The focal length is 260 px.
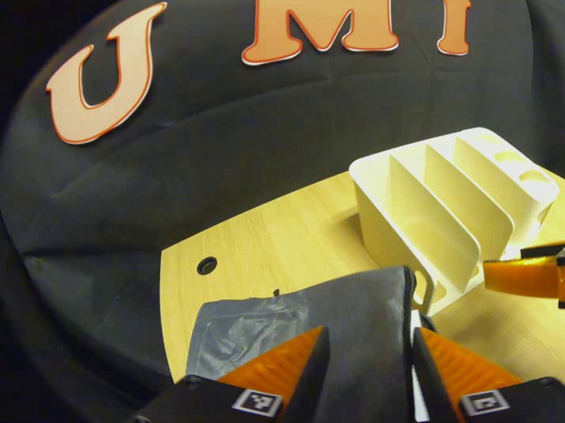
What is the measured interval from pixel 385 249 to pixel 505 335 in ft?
0.85

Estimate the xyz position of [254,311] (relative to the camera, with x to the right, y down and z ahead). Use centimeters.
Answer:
(-5.7, 18.3, 39.2)

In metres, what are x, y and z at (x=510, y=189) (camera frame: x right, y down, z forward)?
(0.377, -0.054, 0.299)

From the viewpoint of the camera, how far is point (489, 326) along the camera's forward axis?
0.25 m

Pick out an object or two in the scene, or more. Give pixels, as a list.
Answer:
- grey schoolbag (351, 329)
- white bookshelf (446, 203)

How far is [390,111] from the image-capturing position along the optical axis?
1.907 ft

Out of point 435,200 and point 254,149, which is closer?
point 435,200

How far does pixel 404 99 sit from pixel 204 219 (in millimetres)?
640

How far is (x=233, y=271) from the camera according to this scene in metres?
0.52

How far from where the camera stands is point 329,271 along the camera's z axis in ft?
1.47

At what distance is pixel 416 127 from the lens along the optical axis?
0.64 metres

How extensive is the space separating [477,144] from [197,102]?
1.865 ft

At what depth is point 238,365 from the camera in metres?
0.31

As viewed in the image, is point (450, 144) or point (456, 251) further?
point (450, 144)

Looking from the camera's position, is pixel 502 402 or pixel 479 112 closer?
pixel 502 402

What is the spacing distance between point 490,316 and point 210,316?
472 mm

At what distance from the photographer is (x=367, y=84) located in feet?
1.69

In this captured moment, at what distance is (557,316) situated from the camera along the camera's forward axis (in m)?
0.19
